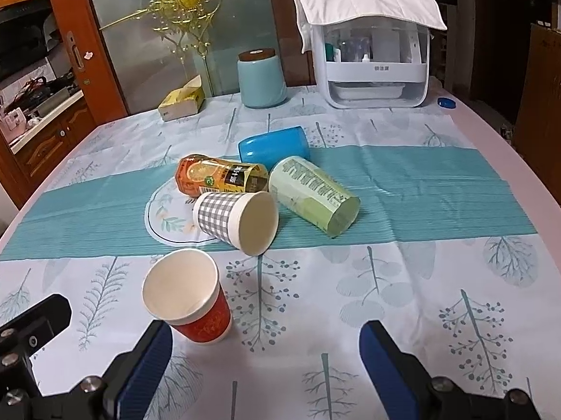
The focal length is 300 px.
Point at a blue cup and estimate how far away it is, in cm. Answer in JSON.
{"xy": [265, 148], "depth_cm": 41.1}
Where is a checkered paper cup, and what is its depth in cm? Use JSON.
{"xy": [244, 220], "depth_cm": 30.4}
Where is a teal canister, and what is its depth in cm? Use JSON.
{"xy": [260, 75], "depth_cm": 58.3}
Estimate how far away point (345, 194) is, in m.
0.312
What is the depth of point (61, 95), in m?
1.393
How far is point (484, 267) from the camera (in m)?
0.277
